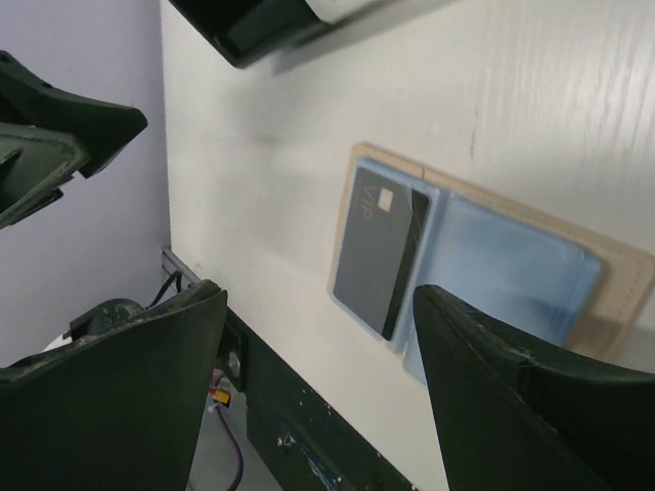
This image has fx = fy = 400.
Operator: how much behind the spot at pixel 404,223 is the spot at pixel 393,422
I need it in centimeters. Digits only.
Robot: 3.2
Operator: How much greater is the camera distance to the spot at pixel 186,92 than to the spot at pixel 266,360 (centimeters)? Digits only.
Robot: 13.9
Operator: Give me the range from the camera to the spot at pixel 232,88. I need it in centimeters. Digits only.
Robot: 39.4
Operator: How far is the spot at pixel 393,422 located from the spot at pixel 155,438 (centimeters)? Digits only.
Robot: 18.0
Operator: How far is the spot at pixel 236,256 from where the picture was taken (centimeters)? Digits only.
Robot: 42.5
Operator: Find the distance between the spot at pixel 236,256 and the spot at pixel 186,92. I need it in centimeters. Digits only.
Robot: 25.1
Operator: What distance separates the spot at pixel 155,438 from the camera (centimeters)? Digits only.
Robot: 8.9
